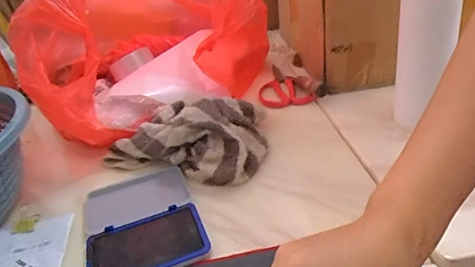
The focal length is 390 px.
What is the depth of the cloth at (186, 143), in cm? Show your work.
Edges: (109, 149), (267, 149)
Real span: about 23.0 cm
Span in pixels = 267 - 109 = 158 px
Distance from the camera = focal length * real span / span in pixels = 390 * 23.0 / 158 = 56.8 cm
